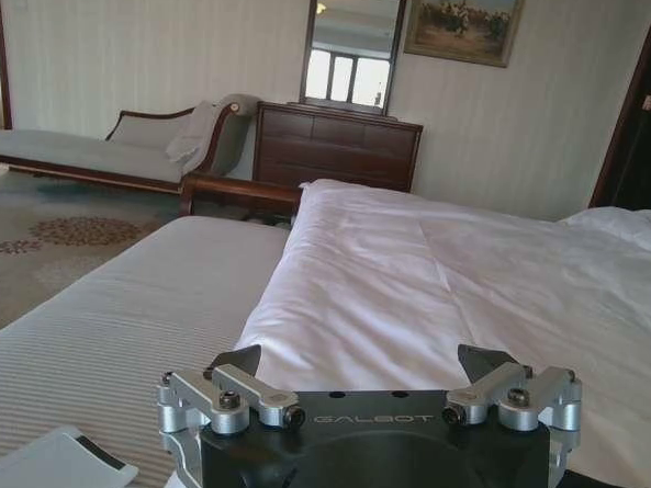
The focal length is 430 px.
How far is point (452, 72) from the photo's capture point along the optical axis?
10.835 ft

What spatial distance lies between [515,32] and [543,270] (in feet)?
9.53

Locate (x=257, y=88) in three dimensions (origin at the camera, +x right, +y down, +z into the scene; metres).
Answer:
(-0.529, -1.216, 3.422)

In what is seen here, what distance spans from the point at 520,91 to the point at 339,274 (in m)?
3.18

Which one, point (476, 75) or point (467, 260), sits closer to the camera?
point (467, 260)

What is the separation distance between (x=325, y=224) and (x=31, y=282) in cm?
149.4

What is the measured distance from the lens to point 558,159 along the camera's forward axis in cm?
342.9

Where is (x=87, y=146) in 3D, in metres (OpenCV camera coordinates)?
(-1.682, -0.690, 3.108)

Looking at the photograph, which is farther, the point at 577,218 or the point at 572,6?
the point at 572,6

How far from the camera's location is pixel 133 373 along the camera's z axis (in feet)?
2.30

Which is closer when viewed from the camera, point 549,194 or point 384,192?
point 384,192

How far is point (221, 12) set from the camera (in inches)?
129.31

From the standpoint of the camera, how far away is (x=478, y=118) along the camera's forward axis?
3.39 m

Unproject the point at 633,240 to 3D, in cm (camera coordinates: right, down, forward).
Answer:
(102.1, -1.1, 139.7)

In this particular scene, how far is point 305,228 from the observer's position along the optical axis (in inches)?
43.36

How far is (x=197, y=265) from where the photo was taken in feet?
3.80

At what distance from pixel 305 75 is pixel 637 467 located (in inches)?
130.29

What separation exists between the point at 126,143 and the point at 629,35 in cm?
387.6

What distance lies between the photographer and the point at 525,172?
347.2 cm

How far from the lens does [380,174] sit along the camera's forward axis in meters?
3.08

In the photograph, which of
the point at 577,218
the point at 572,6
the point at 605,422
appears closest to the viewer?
the point at 605,422

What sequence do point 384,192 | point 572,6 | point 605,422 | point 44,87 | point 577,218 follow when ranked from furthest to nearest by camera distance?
1. point 44,87
2. point 572,6
3. point 577,218
4. point 384,192
5. point 605,422

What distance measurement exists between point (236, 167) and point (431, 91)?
1.64 metres
